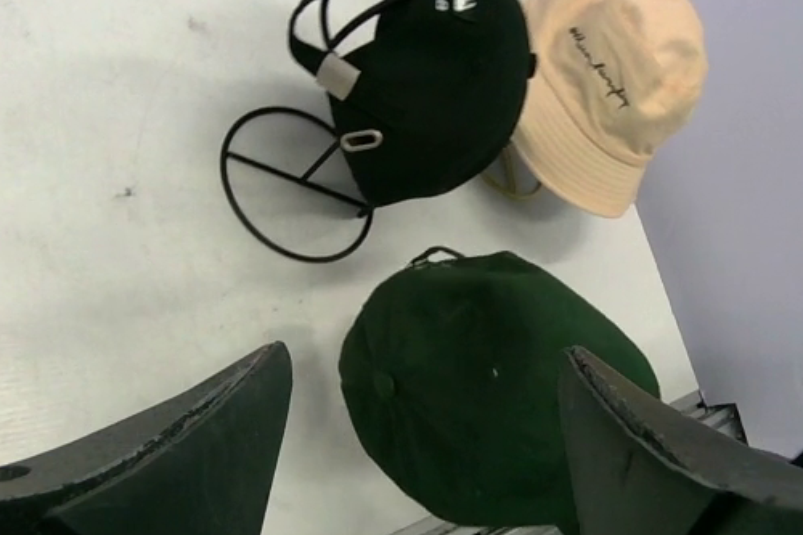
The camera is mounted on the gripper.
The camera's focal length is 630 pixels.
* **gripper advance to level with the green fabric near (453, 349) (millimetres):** 95
